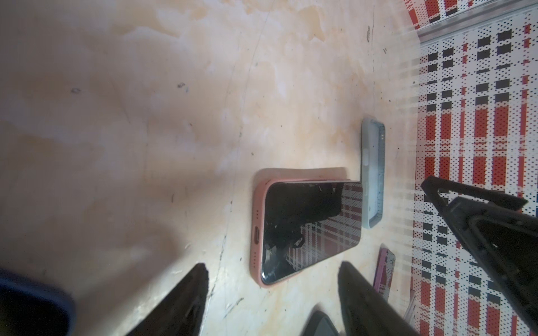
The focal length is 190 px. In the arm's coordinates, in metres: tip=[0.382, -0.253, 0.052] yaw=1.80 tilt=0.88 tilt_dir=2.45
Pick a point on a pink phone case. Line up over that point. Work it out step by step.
Pink phone case: pixel (260, 193)
Where the gripper would land: (227, 250)
Offset right in the image ≈ 0.022 m
Offset up in the image ≈ 0.034 m
Image right, in the arm's axes = (cos(yaw), sin(yaw)) = (cos(1.80), sin(1.80)) = (-0.227, 0.974)
Image up, in the arm's axes = (-sin(yaw), cos(yaw)) = (-0.974, -0.227)
Move = offset right × image right + offset up × image up = 0.022 × (-0.227, 0.974) + 0.034 × (-0.974, -0.227) = (-0.038, 0.014) m
New position = tip + move = (0.382, -0.253) + (-0.038, 0.014) = (0.344, -0.239) m
Distance to move = √((-0.038)² + 0.014²) = 0.040 m
Lined up to begin with (within 0.02 m)? 0.040 ≥ 0.02, so no
